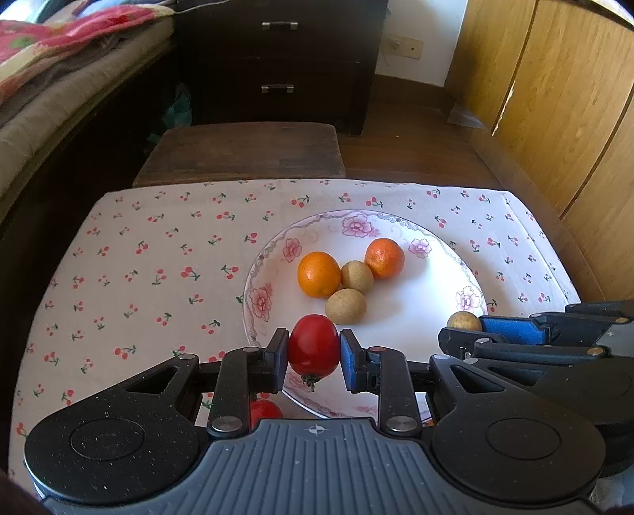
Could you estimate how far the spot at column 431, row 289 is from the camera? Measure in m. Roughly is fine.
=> 0.24m
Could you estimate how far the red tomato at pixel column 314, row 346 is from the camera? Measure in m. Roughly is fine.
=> 0.14m
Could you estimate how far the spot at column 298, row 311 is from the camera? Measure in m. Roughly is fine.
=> 0.23m
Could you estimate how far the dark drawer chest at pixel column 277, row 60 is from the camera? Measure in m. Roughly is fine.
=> 0.66m
